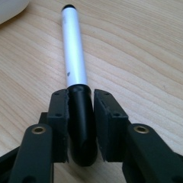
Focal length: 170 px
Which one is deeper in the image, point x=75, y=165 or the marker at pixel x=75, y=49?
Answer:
the marker at pixel x=75, y=49
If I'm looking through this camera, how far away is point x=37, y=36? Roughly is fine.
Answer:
14 centimeters
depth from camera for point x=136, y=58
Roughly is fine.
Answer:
14 centimeters
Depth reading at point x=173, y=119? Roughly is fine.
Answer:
12 centimeters
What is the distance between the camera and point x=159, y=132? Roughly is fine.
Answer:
12 centimeters
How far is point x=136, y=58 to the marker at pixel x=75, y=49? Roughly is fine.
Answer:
6 centimeters
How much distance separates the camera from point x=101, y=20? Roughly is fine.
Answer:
16 centimeters
